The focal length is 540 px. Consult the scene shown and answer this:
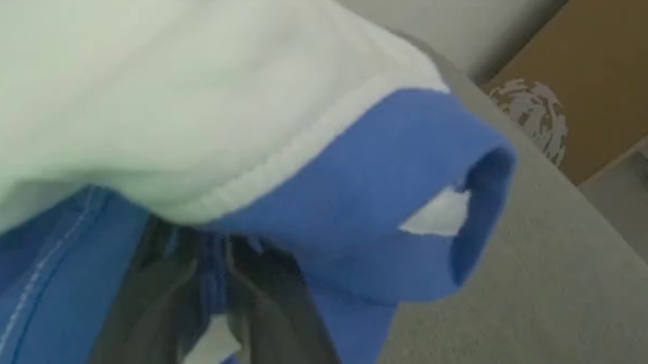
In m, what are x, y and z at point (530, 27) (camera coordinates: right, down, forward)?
(0.382, -0.290, 1.064)

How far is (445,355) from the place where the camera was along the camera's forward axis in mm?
365

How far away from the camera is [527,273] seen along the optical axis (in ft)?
1.488

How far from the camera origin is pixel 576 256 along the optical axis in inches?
19.71

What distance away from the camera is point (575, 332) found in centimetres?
43.9

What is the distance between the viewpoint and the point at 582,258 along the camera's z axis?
0.503m

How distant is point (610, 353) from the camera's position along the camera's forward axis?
443 millimetres

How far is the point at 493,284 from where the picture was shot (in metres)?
0.428

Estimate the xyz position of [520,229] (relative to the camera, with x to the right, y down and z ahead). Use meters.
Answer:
(0.157, 0.037, 0.486)

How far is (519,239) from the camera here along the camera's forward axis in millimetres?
475

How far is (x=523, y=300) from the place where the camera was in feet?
1.415

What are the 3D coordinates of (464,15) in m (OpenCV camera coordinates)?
(0.222, -0.265, 0.890)
